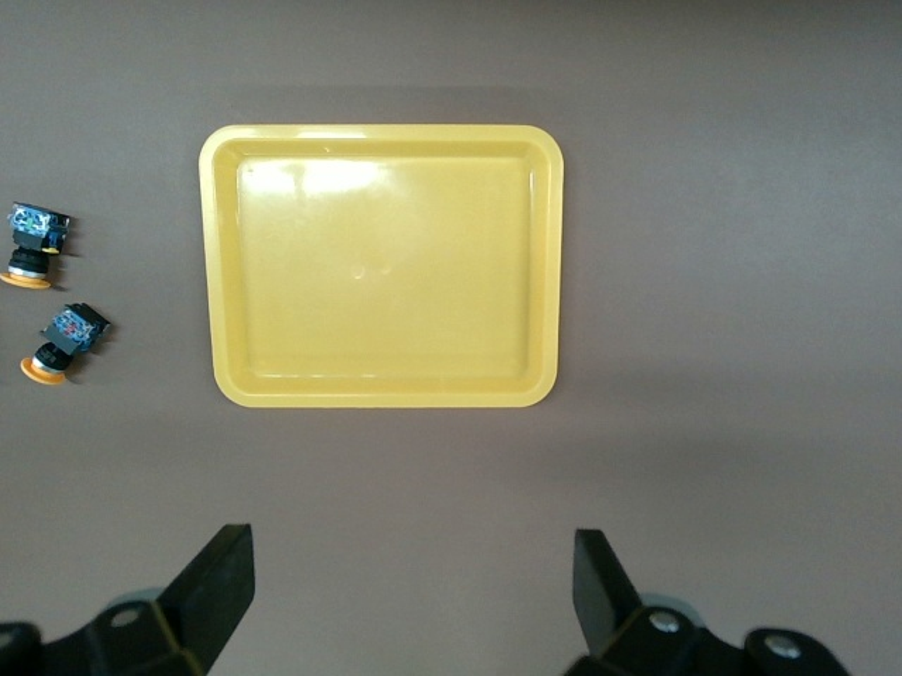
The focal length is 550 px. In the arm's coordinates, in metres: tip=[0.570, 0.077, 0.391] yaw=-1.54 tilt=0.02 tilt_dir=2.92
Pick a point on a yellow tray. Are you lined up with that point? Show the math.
Yellow tray: at (384, 257)
Spot straight below the gripper: (442, 346)
Error right in the image ≈ -0.056 m
Error up in the image ≈ 0.090 m
Image right, in the arm's axes = (cos(yaw), sin(yaw)) = (cos(-1.54), sin(-1.54)) = (0.031, -1.000)
Image up, in the arm's axes = (-sin(yaw), cos(yaw)) = (1.000, 0.031)
Move = error right × image right + error up × image up = -0.056 × (0.031, -1.000) + 0.090 × (1.000, 0.031) = (0.088, 0.059) m
New position = tip + move = (0.570, 0.077) + (0.088, 0.059) = (0.658, 0.136) m
Length of the move = √(0.088² + 0.059²) = 0.106 m
Lined up (within 0.02 m)? 0.106 ≥ 0.02, so no
